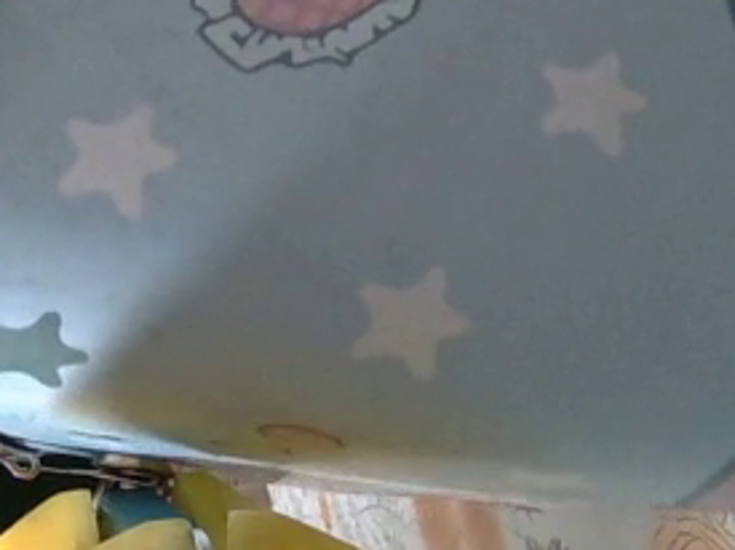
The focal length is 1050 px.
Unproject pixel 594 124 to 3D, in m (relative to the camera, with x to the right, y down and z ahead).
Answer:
(0.013, -0.009, 0.066)

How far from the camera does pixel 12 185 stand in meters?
0.06

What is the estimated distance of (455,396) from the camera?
0.07 metres

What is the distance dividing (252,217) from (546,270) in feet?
0.06

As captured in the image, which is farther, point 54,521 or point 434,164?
point 54,521

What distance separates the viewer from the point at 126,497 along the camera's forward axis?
0.12m

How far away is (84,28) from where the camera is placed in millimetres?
61

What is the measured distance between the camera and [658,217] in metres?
0.07

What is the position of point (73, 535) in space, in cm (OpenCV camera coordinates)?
(-3.4, 3.0, 11.8)

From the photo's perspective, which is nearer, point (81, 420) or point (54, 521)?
point (81, 420)

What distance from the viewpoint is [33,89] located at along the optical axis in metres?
0.06

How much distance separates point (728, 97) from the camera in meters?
0.07

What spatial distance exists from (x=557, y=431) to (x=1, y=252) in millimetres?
36

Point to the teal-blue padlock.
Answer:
[137,516]

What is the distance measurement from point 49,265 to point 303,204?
16 mm

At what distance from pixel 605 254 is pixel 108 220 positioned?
0.099 ft

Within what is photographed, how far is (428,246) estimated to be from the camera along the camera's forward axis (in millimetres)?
64
